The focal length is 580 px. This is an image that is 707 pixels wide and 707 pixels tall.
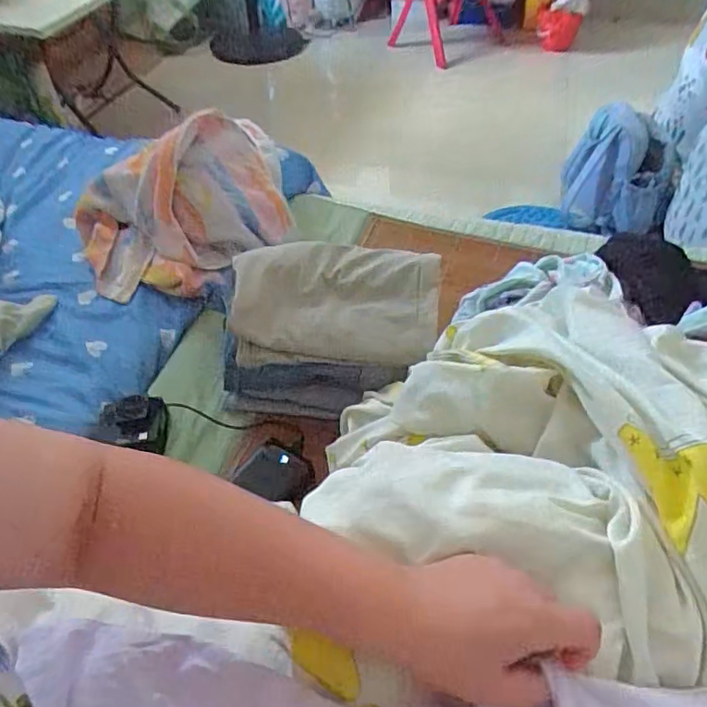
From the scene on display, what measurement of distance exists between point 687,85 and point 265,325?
1780 millimetres

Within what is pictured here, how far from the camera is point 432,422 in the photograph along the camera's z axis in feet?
1.808

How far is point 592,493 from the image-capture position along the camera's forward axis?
1.331ft

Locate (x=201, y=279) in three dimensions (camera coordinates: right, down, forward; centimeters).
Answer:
(-23.2, -11.1, 87.7)

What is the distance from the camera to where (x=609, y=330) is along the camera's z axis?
0.520 meters

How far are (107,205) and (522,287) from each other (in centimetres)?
67.2

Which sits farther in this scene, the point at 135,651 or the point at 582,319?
the point at 582,319

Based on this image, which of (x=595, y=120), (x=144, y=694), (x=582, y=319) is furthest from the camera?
(x=595, y=120)

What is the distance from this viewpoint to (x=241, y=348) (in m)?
0.679

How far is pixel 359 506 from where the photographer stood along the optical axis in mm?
387

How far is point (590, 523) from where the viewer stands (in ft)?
1.262

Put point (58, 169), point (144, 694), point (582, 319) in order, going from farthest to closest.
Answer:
point (58, 169), point (582, 319), point (144, 694)

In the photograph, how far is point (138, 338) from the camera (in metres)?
0.847

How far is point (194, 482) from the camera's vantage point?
13.50 inches

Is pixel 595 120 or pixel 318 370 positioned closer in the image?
pixel 318 370

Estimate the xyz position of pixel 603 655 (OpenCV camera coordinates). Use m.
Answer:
(0.148, 0.179, 0.342)

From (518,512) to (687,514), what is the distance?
0.111 metres

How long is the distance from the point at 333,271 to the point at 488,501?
1.385 ft

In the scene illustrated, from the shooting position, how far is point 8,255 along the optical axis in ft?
3.252

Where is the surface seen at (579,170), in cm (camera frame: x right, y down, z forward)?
(65.5, -53.0, 171.4)

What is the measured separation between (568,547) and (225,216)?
0.693 m

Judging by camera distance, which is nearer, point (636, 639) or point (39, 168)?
point (636, 639)

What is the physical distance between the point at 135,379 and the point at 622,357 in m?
0.602
